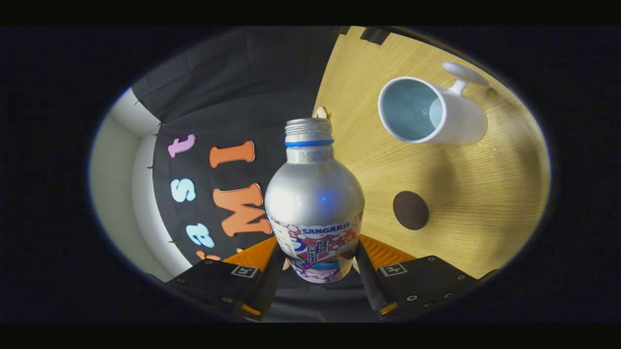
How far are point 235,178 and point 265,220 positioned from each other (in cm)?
25.7

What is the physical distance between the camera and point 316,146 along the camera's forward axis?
0.086 meters

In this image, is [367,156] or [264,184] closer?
[367,156]

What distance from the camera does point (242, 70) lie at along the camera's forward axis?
0.454m

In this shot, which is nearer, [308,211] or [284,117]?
[308,211]

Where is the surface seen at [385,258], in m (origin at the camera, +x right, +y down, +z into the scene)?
(0.048, 0.059, 0.086)

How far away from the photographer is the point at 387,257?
0.088 meters

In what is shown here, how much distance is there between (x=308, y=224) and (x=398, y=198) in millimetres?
197

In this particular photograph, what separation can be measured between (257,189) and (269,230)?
0.226 metres

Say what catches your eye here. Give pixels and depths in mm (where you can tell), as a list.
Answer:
- pale wall (114, 164)
- black booth cloth (233, 112): 602 mm
- small dark round coaster (410, 210): 199 mm
- white cup (431, 112): 111 mm
- wooden table (485, 203)
- silver bottle (314, 194): 81 mm

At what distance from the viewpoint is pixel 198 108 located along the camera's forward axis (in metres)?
0.561

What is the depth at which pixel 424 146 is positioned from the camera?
15.1 cm

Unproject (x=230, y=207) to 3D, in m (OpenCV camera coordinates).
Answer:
(-0.376, 0.139, 0.645)

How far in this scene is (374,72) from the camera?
0.181 meters

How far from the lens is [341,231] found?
8.7 cm

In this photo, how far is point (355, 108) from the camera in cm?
27.3

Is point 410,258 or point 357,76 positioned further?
point 357,76

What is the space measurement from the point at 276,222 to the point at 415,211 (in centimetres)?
19.5
